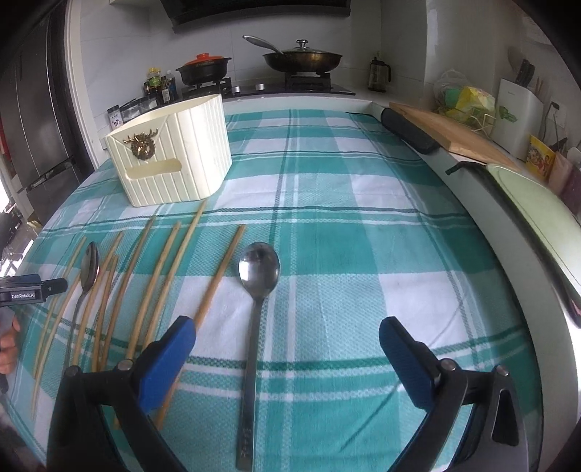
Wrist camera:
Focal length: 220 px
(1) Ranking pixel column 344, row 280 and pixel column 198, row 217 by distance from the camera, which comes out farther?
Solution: Pixel column 198, row 217
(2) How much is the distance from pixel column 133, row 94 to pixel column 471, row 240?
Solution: 135.2 cm
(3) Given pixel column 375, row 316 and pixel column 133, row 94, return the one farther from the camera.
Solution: Pixel column 133, row 94
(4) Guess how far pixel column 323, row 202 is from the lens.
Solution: 26.2 cm
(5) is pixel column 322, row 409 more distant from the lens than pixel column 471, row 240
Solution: No
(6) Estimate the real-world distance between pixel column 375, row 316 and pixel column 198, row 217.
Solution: 21.7 cm
